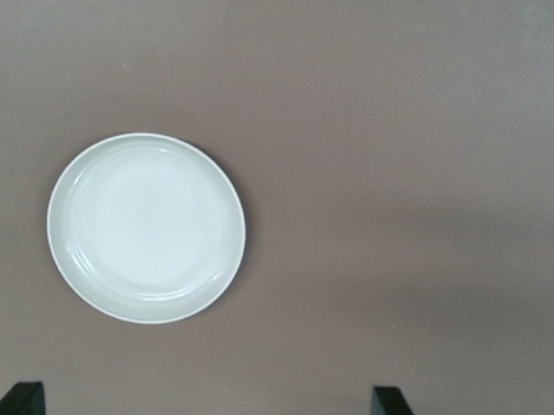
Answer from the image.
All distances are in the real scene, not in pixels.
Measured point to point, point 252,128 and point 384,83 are 136 millimeters apart.
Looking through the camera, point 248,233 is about 578 millimeters away.
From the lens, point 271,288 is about 594 millimeters away.
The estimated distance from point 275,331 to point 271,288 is 50 millimeters.
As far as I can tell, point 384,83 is 544 millimeters from the camera.
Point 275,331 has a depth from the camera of 607 millimeters.
